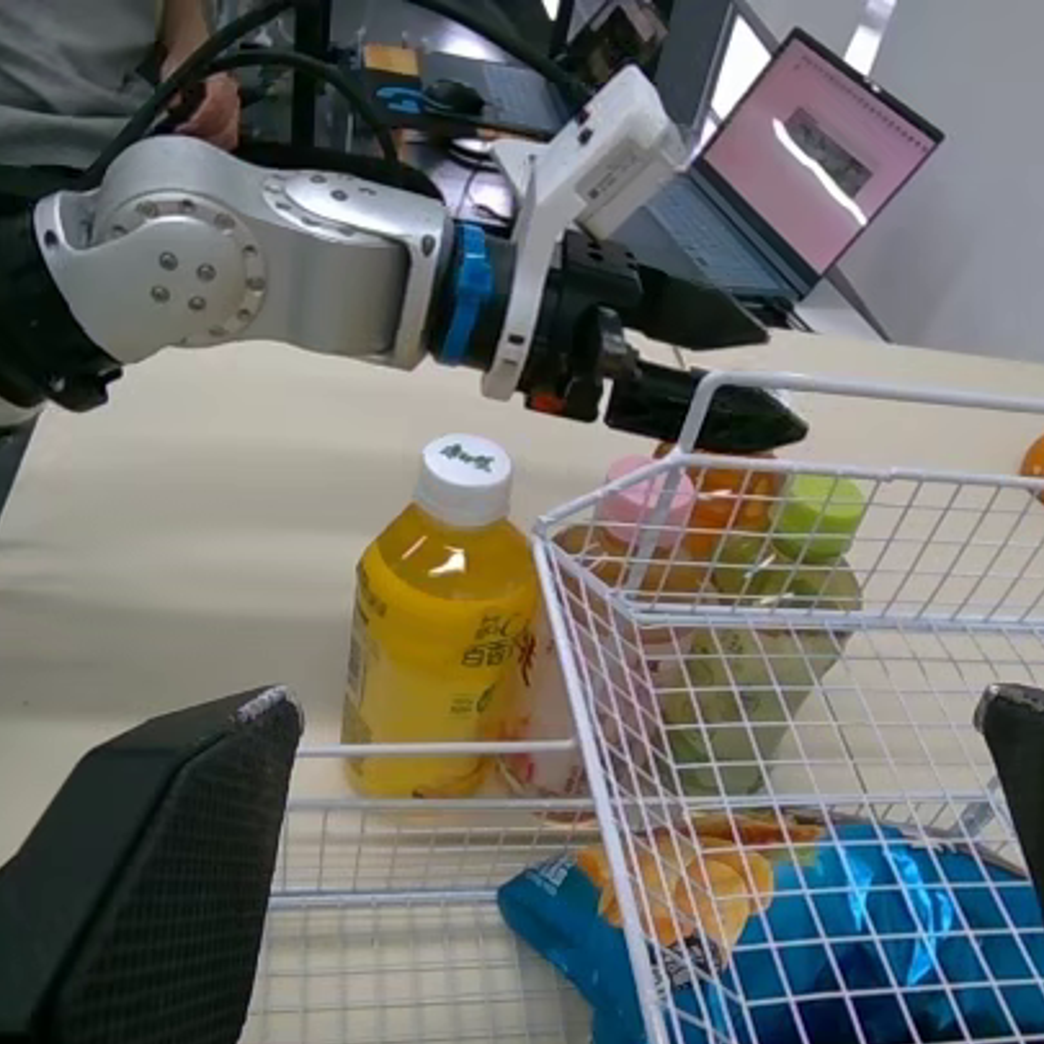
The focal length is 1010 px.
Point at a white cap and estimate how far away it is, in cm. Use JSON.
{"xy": [460, 491], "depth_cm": 29.7}
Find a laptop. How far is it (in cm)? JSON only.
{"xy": [815, 148], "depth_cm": 99.4}
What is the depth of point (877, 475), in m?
0.253
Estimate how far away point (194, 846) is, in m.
0.072
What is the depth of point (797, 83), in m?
1.036
